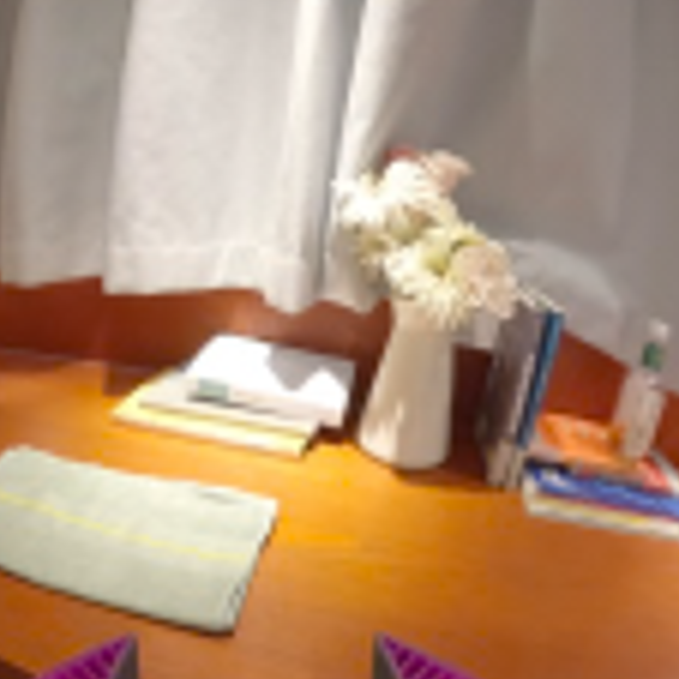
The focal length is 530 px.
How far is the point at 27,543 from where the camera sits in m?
0.415

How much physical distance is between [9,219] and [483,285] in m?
0.700

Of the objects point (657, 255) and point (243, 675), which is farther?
point (657, 255)

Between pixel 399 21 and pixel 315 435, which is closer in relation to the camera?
pixel 399 21

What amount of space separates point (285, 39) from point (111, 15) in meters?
0.301

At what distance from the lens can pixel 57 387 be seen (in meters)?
0.781

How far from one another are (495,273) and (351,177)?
20.2 centimetres

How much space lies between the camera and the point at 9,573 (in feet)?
1.237

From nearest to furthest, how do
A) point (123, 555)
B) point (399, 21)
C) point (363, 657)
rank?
point (363, 657) < point (123, 555) < point (399, 21)

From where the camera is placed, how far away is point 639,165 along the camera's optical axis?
2.271 ft

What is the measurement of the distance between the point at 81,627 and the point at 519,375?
1.839ft

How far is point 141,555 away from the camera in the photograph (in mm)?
432

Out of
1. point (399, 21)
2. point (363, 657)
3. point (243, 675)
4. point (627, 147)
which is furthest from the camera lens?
point (627, 147)

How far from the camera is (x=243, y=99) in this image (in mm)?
722

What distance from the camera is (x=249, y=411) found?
2.322 ft

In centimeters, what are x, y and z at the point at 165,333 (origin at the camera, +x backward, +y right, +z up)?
(-87.6, -29.7, 1.6)

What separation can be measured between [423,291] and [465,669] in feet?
1.216

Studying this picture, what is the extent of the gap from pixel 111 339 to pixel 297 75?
1.885 ft

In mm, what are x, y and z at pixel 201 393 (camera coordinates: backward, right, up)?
(-718, -193, -73)

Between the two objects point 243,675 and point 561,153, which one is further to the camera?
point 561,153

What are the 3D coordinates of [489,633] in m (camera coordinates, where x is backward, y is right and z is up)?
(-0.407, 0.147, -0.254)

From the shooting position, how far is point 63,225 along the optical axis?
75.2cm

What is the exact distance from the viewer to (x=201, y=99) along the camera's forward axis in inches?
26.60
